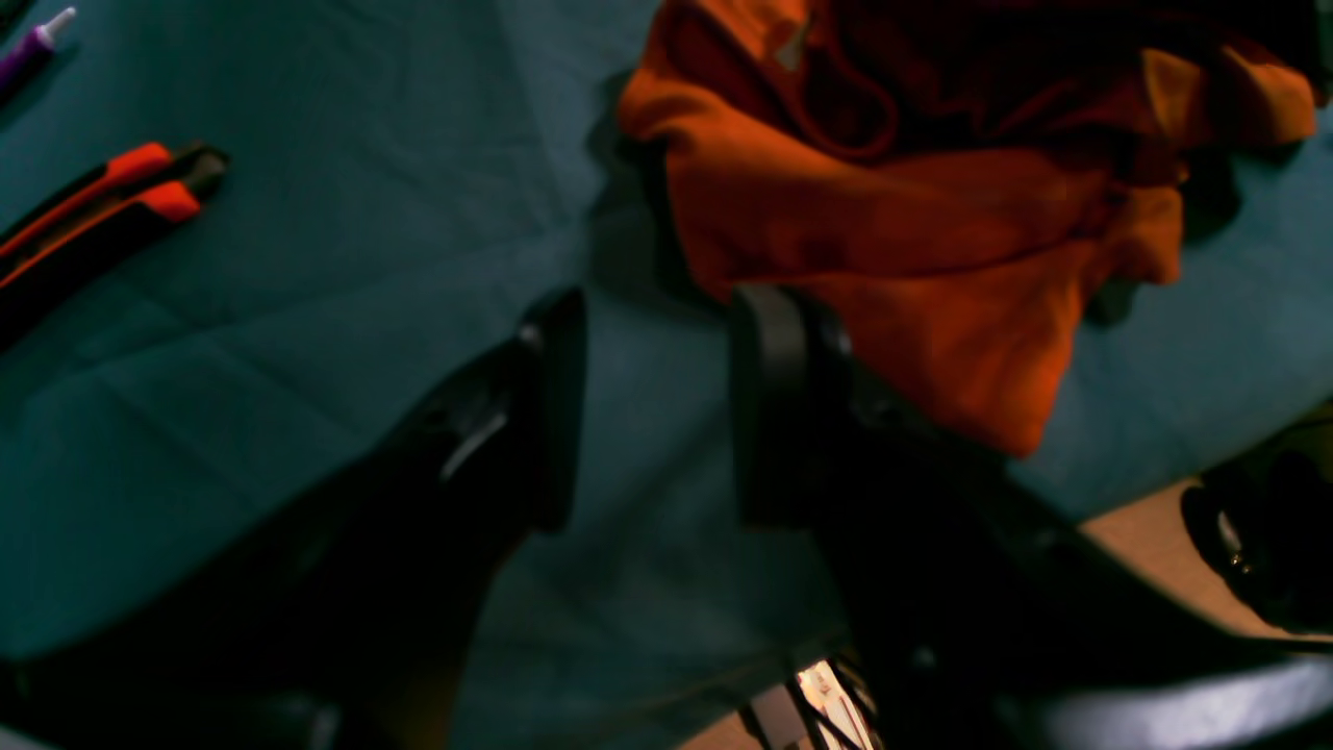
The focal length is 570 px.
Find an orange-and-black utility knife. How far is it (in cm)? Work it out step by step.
Position in the image: (136, 196)
Edge pixels: (67, 185), (119, 260)
Apparent size = sqrt((119 - 67)**2 + (260 - 185)**2) = 91 px
Physical size ~ 3.2 cm
Distance from the camera = focal length * physical size / apparent size = 570 * 3.2 / 91 = 20.0 cm
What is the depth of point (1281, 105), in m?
0.210
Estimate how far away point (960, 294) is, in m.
0.204
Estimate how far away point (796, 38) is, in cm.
21.8
